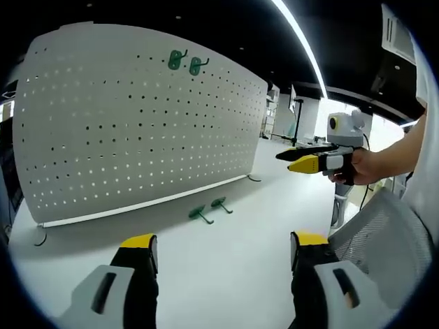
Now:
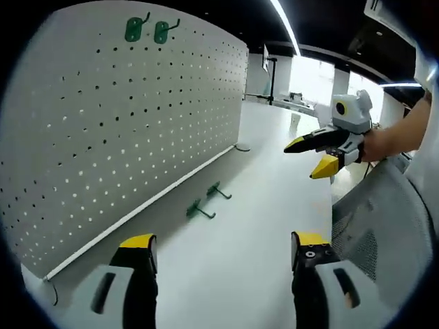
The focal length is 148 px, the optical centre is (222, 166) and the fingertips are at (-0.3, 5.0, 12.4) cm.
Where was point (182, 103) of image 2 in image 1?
[205, 126]
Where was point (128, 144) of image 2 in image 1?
[145, 147]
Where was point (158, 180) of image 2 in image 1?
[163, 186]
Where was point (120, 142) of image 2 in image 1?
[138, 144]
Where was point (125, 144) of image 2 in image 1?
[142, 147]
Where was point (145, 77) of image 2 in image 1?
[178, 99]
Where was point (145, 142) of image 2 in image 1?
[160, 150]
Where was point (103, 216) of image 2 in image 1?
[108, 199]
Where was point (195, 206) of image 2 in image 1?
[198, 211]
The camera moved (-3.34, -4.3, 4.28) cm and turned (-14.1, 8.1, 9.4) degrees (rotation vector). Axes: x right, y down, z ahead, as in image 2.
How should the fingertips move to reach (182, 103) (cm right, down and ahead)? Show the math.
Match in image 1: (205, 126)
Lens distortion: too large to triangulate
Estimated depth ≈ 26.0 cm
Right of the camera ≈ -7.7 cm
Down from the camera ≈ -12.3 cm
Offset = (right, down, depth) − fingertips = (-7.7, -12.3, 26.0) − (-0.3, 5.0, 12.4) = (-7.4, -17.3, 13.6) cm
Between the fingers? no
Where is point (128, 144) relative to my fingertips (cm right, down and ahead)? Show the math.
Match in image 1: (145, 147)
Lens distortion: too large to triangulate
Estimated depth ≈ 19.4 cm
Right of the camera ≈ -14.5 cm
Down from the camera ≈ -3.5 cm
Offset = (right, down, depth) − fingertips = (-14.5, -3.5, 19.4) − (-0.3, 5.0, 12.4) = (-14.2, -8.5, 7.0) cm
Between the fingers? no
